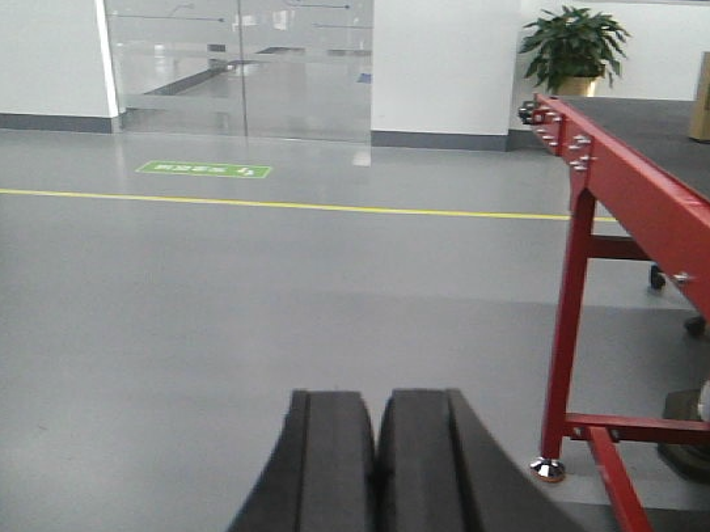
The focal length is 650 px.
> Which is further into the scene, point (x=528, y=357) or point (x=651, y=203)?
Point (x=528, y=357)
> At which pixel can you see a red-framed table, and how far away, in feet?
(x=649, y=193), 3.1 feet
> How far off is point (x=456, y=323) from whoever took this picture?
About 6.9 feet
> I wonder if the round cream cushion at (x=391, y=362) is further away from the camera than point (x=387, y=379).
No round cream cushion visible
